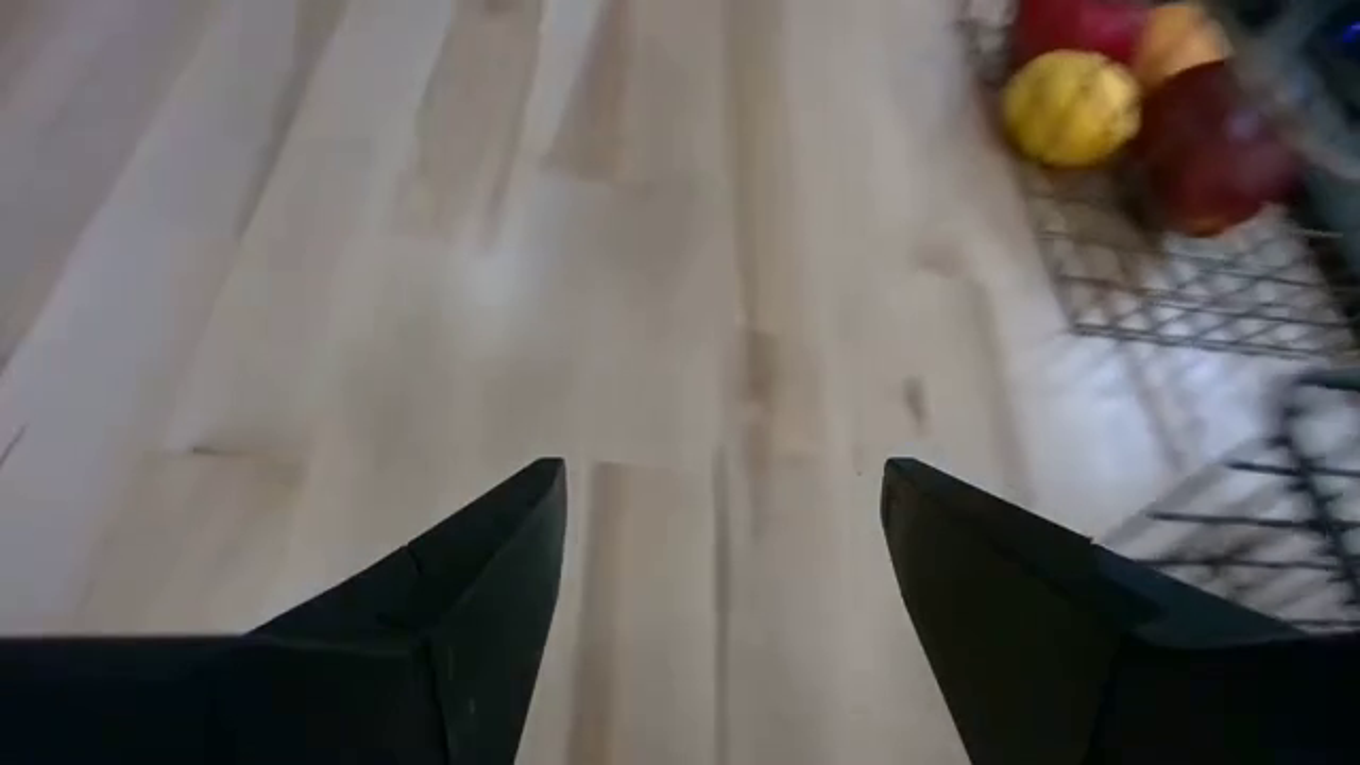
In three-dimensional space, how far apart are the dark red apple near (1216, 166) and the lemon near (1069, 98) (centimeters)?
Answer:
Approximately 7.6 centimeters
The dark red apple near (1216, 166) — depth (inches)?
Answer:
Approximately 13.2 inches
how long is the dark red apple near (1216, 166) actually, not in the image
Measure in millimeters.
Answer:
Approximately 82 millimeters
